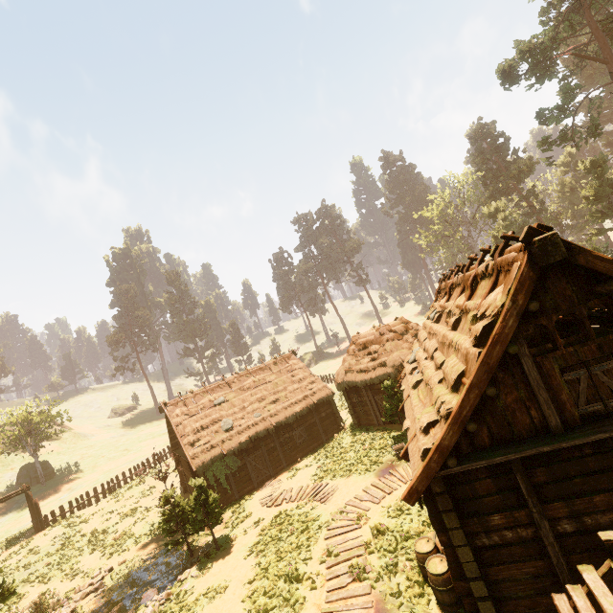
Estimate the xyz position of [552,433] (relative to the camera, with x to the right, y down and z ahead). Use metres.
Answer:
(5.38, 2.78, 6.71)

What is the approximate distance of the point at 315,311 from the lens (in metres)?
77.9

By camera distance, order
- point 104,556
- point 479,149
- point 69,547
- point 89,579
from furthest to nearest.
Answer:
1. point 479,149
2. point 69,547
3. point 104,556
4. point 89,579

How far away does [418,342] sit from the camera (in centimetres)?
1780

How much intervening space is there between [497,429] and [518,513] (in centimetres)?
172

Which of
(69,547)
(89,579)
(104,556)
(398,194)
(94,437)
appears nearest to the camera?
(89,579)

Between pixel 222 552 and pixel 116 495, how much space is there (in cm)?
1875

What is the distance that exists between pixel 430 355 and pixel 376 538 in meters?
6.88

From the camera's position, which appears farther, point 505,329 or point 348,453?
point 348,453

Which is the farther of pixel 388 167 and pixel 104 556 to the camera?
pixel 388 167

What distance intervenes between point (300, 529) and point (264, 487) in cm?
834

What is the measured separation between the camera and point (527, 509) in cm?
659

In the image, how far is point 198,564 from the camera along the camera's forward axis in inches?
582

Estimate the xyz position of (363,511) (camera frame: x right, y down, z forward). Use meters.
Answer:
(2.36, 8.52, 12.70)

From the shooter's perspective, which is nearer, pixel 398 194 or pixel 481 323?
pixel 481 323

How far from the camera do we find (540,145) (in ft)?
96.2

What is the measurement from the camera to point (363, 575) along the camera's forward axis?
960 centimetres

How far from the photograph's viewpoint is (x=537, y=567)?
657 cm

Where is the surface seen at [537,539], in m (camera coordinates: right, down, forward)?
(4.97, 5.01, 6.59)

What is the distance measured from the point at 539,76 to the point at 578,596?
39.4 m

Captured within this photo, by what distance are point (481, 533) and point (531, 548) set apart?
965 mm

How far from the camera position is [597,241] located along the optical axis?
169ft

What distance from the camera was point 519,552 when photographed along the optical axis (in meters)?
6.66
